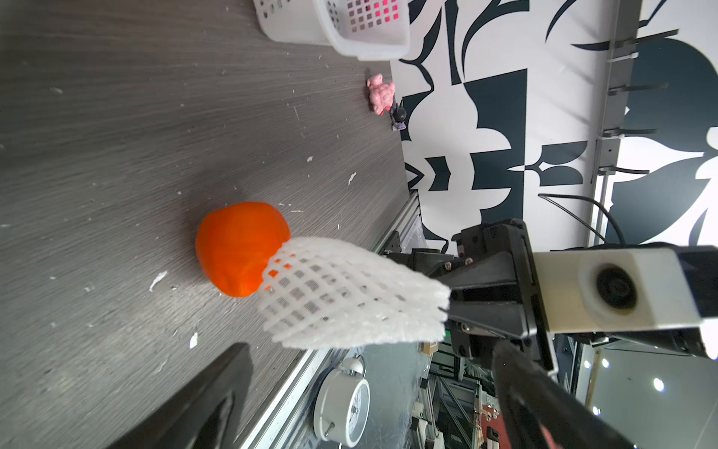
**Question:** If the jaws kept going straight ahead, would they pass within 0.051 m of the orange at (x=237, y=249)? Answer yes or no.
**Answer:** No

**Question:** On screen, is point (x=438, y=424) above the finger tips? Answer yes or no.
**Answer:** No.

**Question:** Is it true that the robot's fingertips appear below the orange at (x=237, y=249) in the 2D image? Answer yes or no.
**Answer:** Yes.

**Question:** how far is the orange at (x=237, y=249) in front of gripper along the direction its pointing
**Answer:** Approx. 3.8 in.

